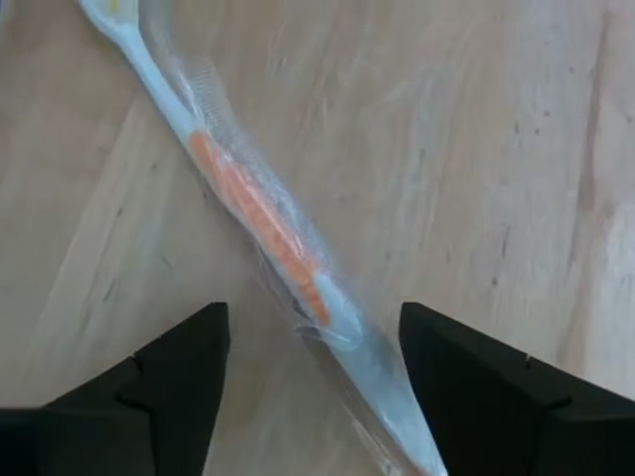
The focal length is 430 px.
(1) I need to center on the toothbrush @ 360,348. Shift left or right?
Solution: right
